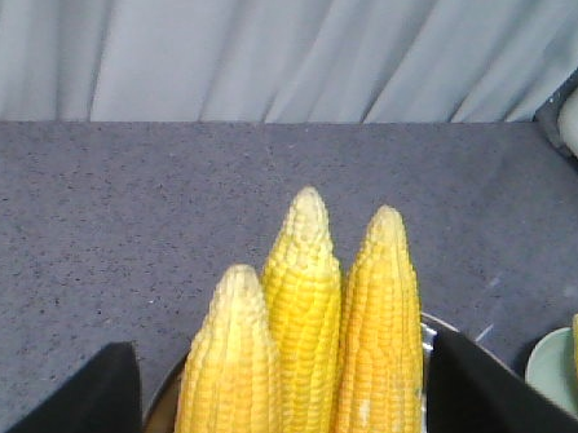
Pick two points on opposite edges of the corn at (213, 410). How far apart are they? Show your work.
Physical span ≈ 4.2 cm
Opposite edges: (178, 409), (279, 412)
Span in pixels = √((279 − 178)² + (412 − 409)²) = 101 px
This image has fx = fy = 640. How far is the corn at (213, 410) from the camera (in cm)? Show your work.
Distance from the camera = focal length × physical span / span in pixels = 640 × 4.2 / 101 = 26.6 cm
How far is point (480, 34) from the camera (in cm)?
71.3
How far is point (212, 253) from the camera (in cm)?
53.0
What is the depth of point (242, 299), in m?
0.26
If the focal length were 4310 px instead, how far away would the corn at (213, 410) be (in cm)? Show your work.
Distance from the camera = focal length × physical span / span in pixels = 4310 × 4.2 / 101 = 179.2 cm
